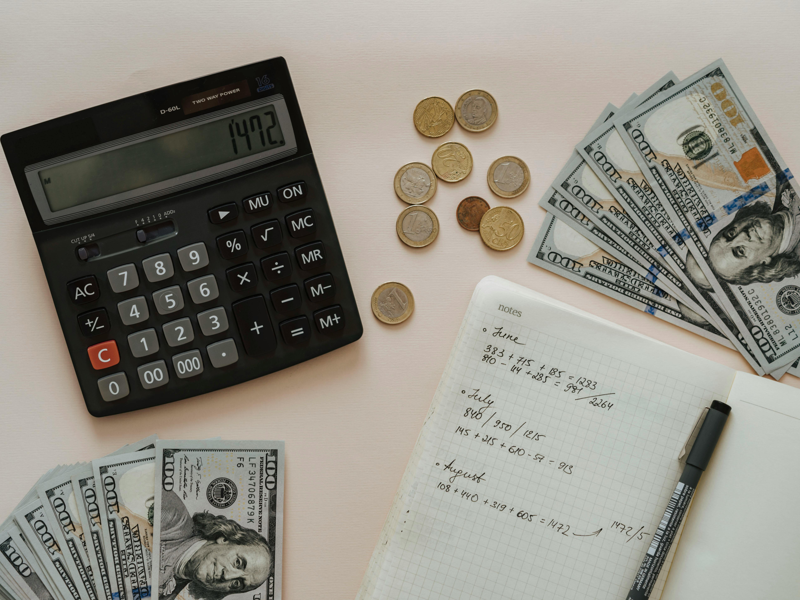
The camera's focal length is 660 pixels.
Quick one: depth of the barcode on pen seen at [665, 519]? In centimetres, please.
Estimated at 33.6 centimetres.
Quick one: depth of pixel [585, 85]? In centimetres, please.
Estimated at 36.4 centimetres.
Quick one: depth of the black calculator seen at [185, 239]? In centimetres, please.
Estimated at 34.3 centimetres.
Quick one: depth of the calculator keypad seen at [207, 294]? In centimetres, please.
Estimated at 34.1 centimetres.
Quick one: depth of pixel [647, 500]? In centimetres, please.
Estimated at 34.2 centimetres.
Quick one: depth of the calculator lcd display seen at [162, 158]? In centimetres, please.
Estimated at 34.1 centimetres.
